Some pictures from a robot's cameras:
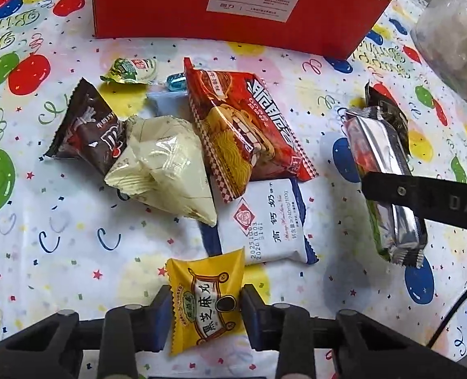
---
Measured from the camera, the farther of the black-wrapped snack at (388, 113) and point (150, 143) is the black-wrapped snack at (388, 113).
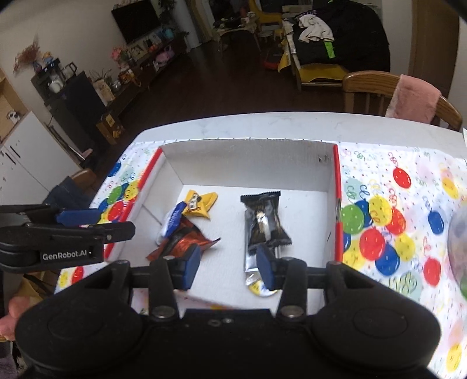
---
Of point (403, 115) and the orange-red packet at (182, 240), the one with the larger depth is point (403, 115).
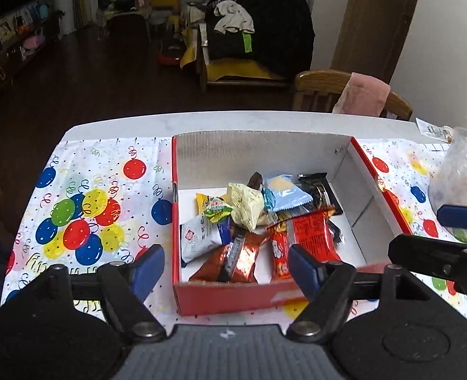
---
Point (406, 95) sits 41.1 inches from the camera.
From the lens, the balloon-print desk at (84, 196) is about 15.5 inches away.
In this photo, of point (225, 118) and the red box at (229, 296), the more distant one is point (225, 118).
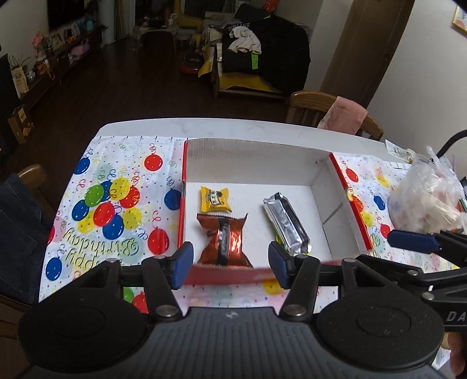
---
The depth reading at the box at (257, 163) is 16.0 inches.
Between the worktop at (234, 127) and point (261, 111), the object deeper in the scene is point (261, 111).
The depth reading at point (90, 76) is 83.0 inches.
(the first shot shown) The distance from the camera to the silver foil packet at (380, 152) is 7.7 inches.
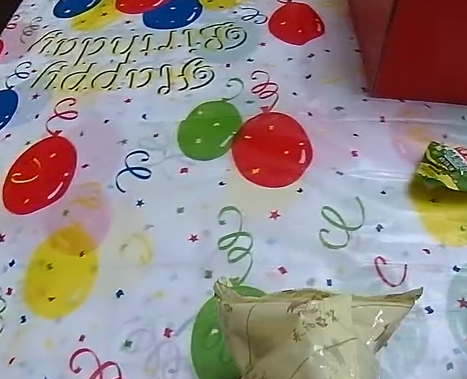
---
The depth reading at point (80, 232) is 9.1 inches.
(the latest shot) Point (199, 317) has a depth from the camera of 8.0 inches.
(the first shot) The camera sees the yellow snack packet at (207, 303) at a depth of 5.5 inches.
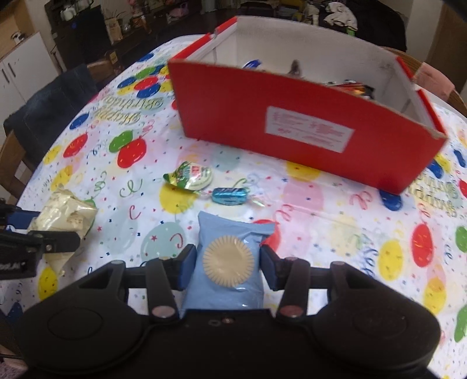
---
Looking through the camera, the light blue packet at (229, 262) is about 5.1 inches away.
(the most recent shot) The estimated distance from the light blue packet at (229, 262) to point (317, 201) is 5.0 inches.
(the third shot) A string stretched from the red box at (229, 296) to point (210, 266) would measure 2.6 inches.
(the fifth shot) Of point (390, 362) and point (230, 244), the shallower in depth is point (390, 362).
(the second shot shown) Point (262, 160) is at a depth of 12.7 inches.
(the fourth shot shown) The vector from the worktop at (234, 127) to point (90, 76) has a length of 109.1 inches.
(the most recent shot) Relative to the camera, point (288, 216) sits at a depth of 8.0 inches.
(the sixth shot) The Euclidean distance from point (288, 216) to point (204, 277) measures 4.4 inches.
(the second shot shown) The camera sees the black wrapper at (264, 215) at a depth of 11.0 inches.
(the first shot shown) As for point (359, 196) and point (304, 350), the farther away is point (359, 196).
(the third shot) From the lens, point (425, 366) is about 1.5 inches away.
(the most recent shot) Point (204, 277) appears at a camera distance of 5.0 inches.
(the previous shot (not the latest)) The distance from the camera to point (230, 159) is 9.9 inches.
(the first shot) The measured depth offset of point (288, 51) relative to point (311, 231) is 3.2 inches.
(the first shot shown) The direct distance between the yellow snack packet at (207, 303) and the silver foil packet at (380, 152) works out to 6.0 inches.
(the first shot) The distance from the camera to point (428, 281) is 9.5 inches.
